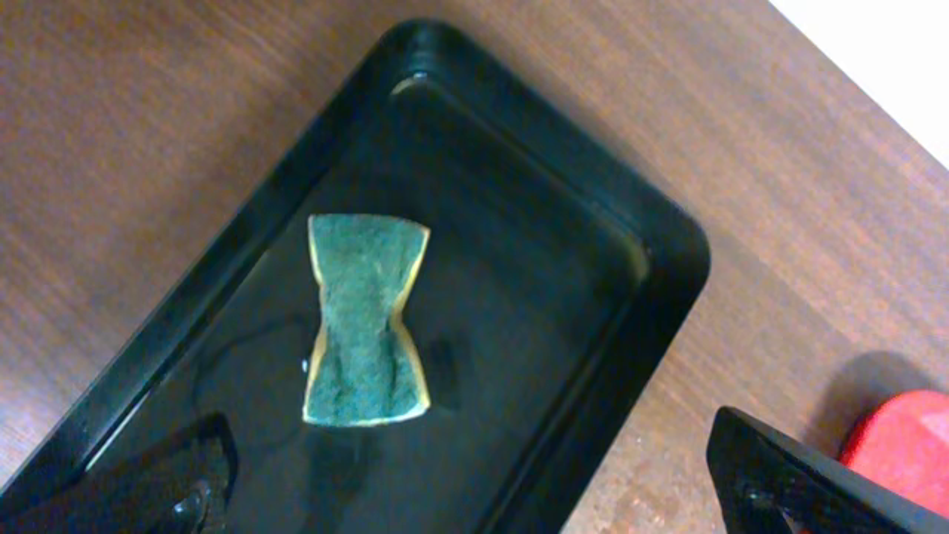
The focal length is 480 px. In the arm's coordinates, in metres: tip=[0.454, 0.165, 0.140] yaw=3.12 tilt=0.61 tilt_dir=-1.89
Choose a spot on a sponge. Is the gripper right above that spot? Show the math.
Sponge: pixel (366, 390)
Going straight down, the gripper lands at: (417, 375)
Offset right in the picture ~ -0.022 m
Offset up in the picture ~ -0.005 m
Picture right, in the arm's axes = (cos(yaw), sin(yaw)) = (cos(3.12), sin(3.12)) = (-1.000, 0.022)
Picture up, in the arm's axes = (-sin(yaw), cos(yaw)) = (-0.022, -1.000)
Move = offset right * picture right + offset up * picture up = -0.022 * (-1.000, 0.022) + (-0.005) * (-0.022, -1.000) = (0.022, 0.005) m
New position = tip + move = (0.454, 0.165) + (0.022, 0.005) = (0.476, 0.170) m
Length of the move = sqrt(0.022**2 + 0.005**2) = 0.023 m
Lined up (within 0.02 m)? 0.023 >= 0.02, so no
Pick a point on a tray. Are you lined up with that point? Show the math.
Tray: pixel (565, 272)
Going straight down, the gripper lands at: (417, 375)
Offset right in the picture ~ 0.081 m
Offset up in the picture ~ 0.052 m
Picture right, in the arm's axes = (cos(yaw), sin(yaw)) = (cos(3.12), sin(3.12)) = (-1.000, 0.022)
Picture up, in the arm's axes = (-sin(yaw), cos(yaw)) = (-0.022, -1.000)
Move = offset right * picture right + offset up * picture up = 0.081 * (-1.000, 0.022) + 0.052 * (-0.022, -1.000) = (-0.082, -0.050) m
New position = tip + move = (0.454, 0.165) + (-0.082, -0.050) = (0.372, 0.115) m
Length of the move = sqrt((-0.082)**2 + (-0.050)**2) = 0.096 m
Lined up (within 0.02 m)? 0.096 >= 0.02, so no
